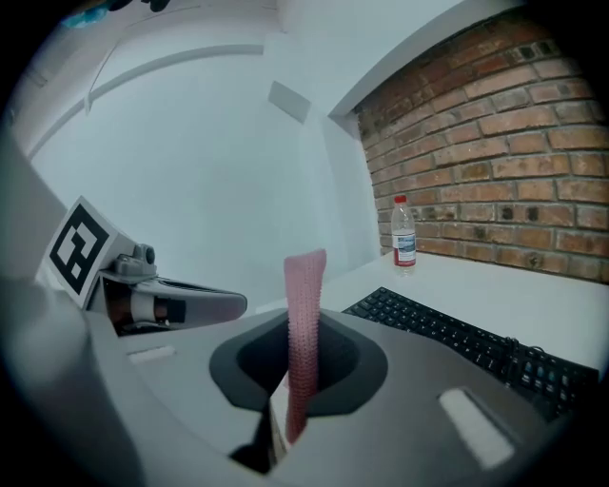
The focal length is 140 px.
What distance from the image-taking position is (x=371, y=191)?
2.060ft

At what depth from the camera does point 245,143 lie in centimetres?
54.6

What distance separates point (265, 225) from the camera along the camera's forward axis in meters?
0.605

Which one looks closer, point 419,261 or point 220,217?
point 419,261

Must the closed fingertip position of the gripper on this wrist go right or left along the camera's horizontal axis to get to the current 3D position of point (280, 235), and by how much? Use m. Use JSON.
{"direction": "left", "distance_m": 0.105}

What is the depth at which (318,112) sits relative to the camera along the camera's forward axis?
1.722 feet

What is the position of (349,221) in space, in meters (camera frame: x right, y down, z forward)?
(0.195, -0.082, 0.616)

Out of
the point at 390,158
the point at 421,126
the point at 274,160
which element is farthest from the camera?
the point at 274,160

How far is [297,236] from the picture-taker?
65.5 cm

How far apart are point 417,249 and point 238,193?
0.764 m

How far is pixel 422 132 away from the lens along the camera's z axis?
338mm

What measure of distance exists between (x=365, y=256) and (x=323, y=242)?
0.220 meters

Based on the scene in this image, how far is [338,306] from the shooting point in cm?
31.5

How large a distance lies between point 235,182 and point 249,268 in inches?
14.84

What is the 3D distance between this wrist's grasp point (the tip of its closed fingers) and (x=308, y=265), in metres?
0.039

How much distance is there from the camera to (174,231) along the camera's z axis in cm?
47.5

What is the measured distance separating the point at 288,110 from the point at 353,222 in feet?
2.169

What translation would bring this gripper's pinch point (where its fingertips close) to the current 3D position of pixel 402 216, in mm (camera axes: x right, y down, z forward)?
(259, -114, 226)

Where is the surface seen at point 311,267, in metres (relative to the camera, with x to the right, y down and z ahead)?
(0.004, 0.018, 0.092)

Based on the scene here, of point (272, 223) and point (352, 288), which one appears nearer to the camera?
point (352, 288)

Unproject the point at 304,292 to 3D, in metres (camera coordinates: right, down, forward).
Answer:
(0.000, 0.031, 0.082)

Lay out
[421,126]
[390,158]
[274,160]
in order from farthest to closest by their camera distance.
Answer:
[274,160]
[390,158]
[421,126]

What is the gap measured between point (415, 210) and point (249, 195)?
2.182 feet

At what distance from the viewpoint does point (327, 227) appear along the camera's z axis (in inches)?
27.00

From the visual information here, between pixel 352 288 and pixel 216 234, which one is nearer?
pixel 352 288

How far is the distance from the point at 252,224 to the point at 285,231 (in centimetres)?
14.8

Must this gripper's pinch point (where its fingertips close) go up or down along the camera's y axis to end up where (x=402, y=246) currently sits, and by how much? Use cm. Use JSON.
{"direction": "up", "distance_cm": 3.4}
